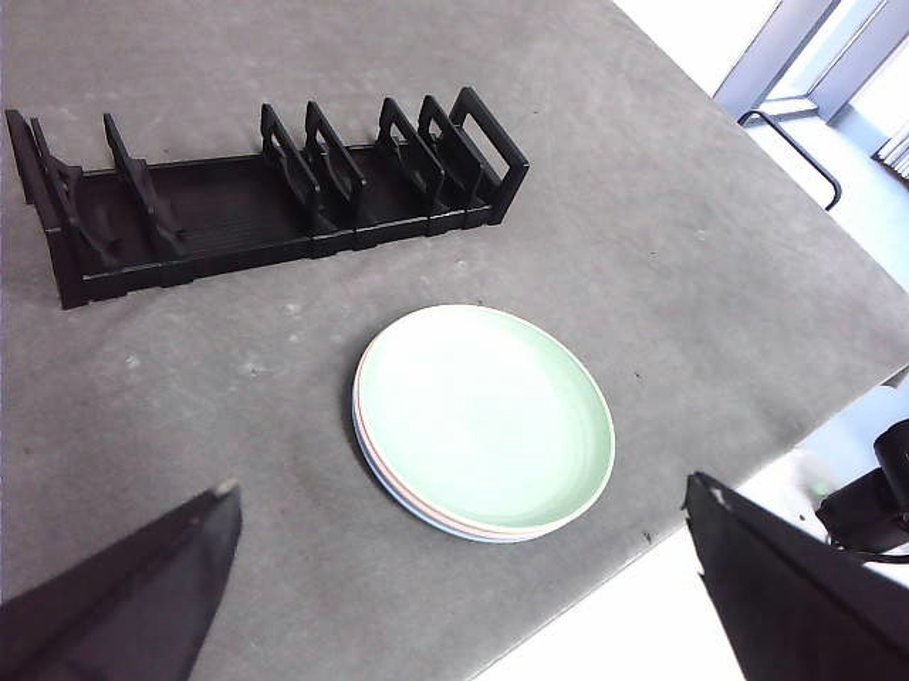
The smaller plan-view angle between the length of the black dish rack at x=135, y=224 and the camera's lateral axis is 33 degrees.
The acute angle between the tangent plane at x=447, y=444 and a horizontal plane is 3 degrees.
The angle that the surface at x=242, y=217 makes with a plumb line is 89 degrees.
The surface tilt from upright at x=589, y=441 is 70 degrees.
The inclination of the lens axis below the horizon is 49 degrees.
